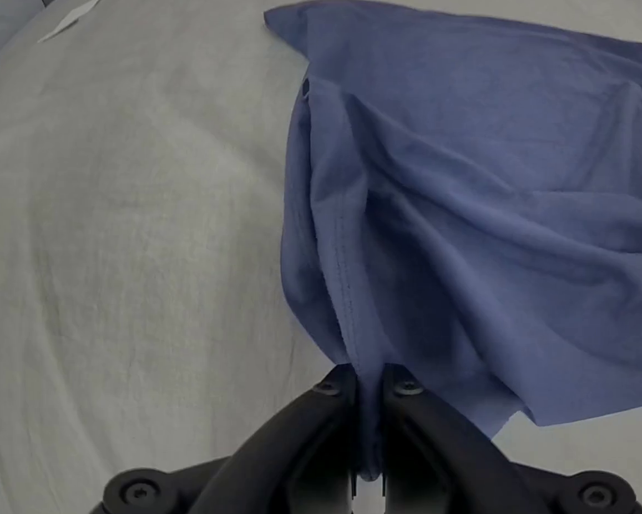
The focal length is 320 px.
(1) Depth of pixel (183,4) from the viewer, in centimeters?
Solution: 26.2
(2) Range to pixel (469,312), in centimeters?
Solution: 12.7
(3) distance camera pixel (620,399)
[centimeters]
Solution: 10.4
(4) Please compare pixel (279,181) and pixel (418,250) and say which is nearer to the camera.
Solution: pixel (418,250)
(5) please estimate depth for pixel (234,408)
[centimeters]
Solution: 13.0
